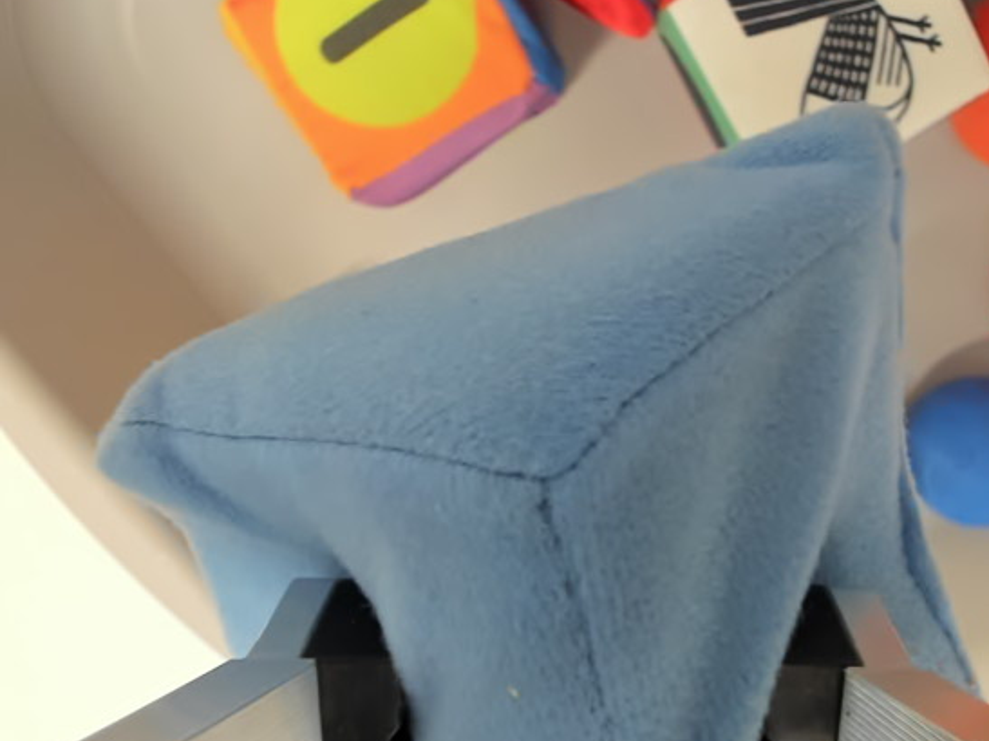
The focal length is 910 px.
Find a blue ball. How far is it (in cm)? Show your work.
Position in the image: (986, 452)
Opposite edges: (985, 378), (985, 525)
Size in pixels = 525 - 378 = 147 px
Physical size ≈ 5.9 cm
Distance = focal length * physical size / size in pixels = 910 * 5.9 / 147 = 36.5 cm
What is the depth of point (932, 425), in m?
0.369
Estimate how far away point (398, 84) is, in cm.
29.7
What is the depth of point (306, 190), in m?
0.381
